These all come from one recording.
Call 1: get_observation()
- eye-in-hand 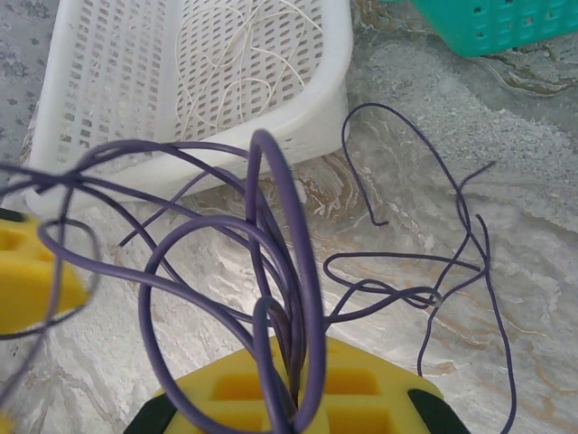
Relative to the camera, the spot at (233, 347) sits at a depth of 26cm.
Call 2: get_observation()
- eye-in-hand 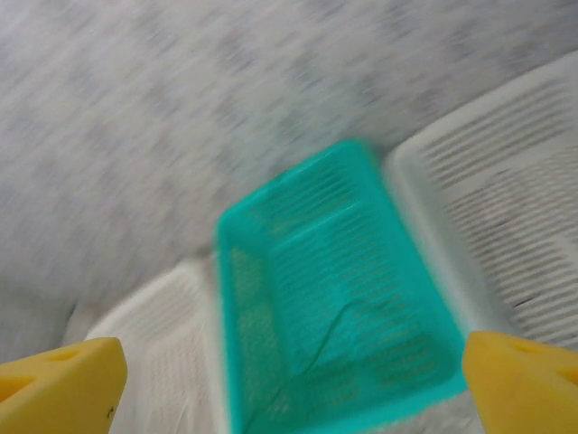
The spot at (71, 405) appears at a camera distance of 7cm.
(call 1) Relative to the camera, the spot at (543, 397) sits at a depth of 17cm.
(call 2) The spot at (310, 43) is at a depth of 40cm.
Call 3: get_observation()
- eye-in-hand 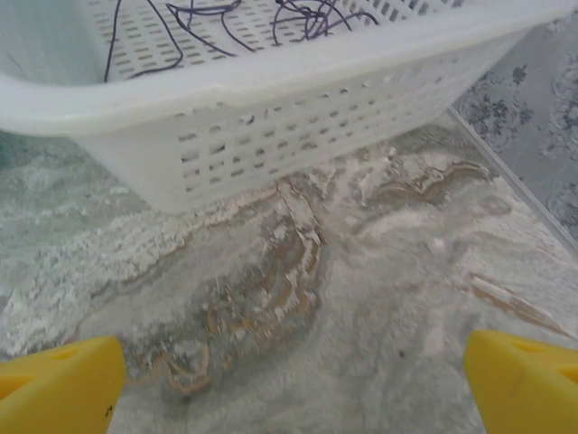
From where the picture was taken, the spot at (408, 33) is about 11cm away.
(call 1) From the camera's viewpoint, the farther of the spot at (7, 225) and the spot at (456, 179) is the spot at (456, 179).
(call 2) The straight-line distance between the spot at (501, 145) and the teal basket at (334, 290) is 29cm.
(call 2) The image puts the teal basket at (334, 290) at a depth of 51cm.
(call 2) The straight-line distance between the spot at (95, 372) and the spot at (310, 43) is 40cm.
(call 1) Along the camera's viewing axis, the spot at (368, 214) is 24cm out.
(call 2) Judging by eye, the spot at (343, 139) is 51cm from the camera.
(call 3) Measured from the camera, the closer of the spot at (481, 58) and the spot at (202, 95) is the spot at (202, 95).
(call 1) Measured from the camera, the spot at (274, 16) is 32cm away.
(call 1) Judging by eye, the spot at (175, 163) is 19cm from the camera.
